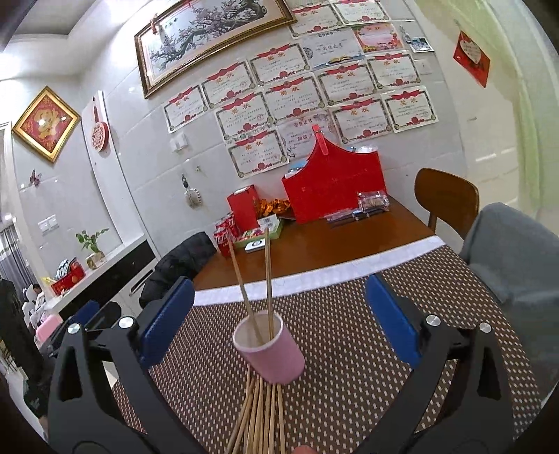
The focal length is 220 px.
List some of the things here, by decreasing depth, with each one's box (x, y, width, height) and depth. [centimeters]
red box: [227, 185, 33, 49], 97.9 cm
black jacket: [139, 232, 77, 76], 84.7 cm
red soda can: [213, 227, 18, 31], 82.3 cm
red box: [282, 125, 104, 98], 81.6 cm
brown wooden chair: [414, 168, 65, 71], 56.7 cm
pink cup: [232, 310, 73, 75], 25.6 cm

